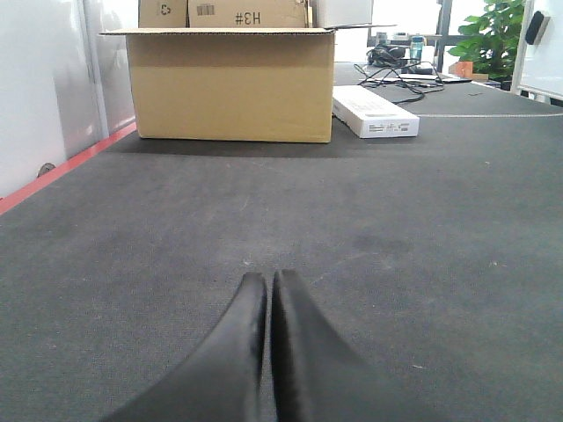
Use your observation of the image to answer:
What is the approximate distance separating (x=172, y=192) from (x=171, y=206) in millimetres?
58

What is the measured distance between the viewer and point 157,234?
57.0 cm

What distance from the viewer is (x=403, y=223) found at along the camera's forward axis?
23.40 inches

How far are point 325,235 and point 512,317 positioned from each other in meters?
0.228

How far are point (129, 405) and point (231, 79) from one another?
951 mm

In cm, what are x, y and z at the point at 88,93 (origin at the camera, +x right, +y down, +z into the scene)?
(-44.2, -23.4, 104.5)

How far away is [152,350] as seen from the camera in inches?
14.40

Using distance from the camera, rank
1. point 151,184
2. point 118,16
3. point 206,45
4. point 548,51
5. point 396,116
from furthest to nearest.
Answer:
point 548,51 > point 118,16 > point 396,116 > point 206,45 > point 151,184

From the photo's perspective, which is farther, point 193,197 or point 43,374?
point 193,197

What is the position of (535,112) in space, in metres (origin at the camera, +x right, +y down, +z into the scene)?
(0.788, -0.240, 1.330)

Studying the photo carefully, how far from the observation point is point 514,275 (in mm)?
472

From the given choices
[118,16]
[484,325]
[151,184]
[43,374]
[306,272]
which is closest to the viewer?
[43,374]

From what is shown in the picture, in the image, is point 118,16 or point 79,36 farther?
point 118,16

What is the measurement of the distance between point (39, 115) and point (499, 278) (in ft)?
2.708

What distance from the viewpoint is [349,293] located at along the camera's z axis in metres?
0.441

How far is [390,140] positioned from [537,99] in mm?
924

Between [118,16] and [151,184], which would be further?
[118,16]

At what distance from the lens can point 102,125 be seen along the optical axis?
112.2cm

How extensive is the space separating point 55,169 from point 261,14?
54.7 cm

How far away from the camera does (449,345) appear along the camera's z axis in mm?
369

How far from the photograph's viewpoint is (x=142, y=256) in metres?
0.515

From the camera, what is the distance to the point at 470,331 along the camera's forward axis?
0.386 m

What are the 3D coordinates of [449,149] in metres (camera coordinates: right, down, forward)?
(0.379, -0.090, 0.945)
